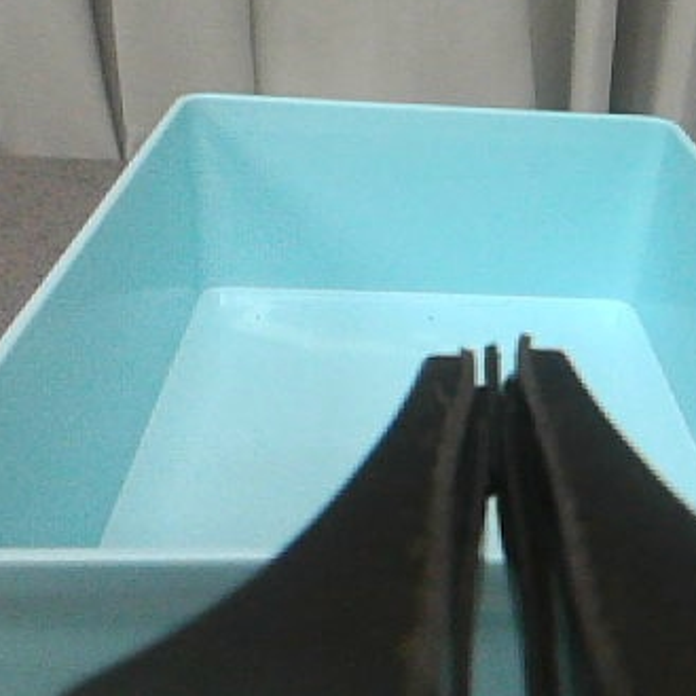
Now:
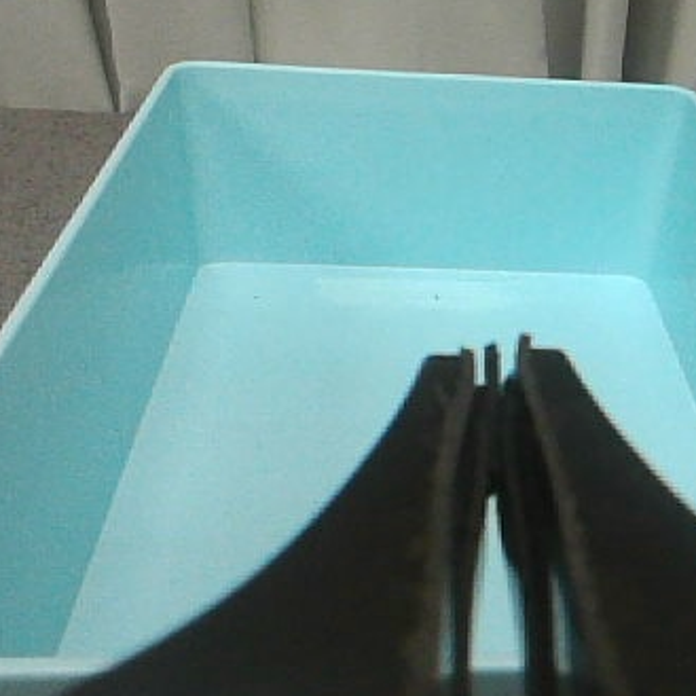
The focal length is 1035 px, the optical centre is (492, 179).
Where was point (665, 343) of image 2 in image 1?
[650, 359]
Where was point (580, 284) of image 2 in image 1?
[569, 308]
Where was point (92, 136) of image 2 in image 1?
[98, 180]
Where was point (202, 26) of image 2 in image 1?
[206, 76]
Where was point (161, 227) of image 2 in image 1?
[170, 243]
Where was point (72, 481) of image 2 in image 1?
[87, 459]
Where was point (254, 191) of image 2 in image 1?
[257, 217]
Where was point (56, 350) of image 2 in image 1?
[76, 329]
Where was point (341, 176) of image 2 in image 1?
[340, 203]
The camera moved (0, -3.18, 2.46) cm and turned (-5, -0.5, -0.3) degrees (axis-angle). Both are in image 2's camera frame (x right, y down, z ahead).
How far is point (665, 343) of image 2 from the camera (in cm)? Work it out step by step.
In image 1: (650, 359)
Lens distortion: small
Corrected for the turn = (650, 359) rotated by (5, 0.5, 0.3) degrees = (657, 268)
Disparity in y = 268 − 343 = -75 px
Pixels from centre = 268 − 179 = 89 px
Depth = (focal length × move down − pixels from centre × move ahead) ÷ disparity = (1035 × (-3.18) − 89 × 2.46) ÷ (-75) = (-3291.3 − 218.94) ÷ (-75) = -3510.24 ÷ (-75) = 46.8 cm
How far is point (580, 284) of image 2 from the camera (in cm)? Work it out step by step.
In image 1: (569, 308)
Lens distortion: small
Corrected for the turn = (569, 308) rotated by (5, 0.5, 0.3) degrees = (577, 218)
Disparity in y = 218 − 284 = -66 px
Pixels from centre = 218 − 179 = 39 px
Depth = (focal length × move down − pixels from centre × move ahead) ÷ disparity = (1035 × (-3.18) − 39 × 2.46) ÷ (-66) = (-3291.3 − 95.94) ÷ (-66) = -3387.24 ÷ (-66) = 51.3 cm
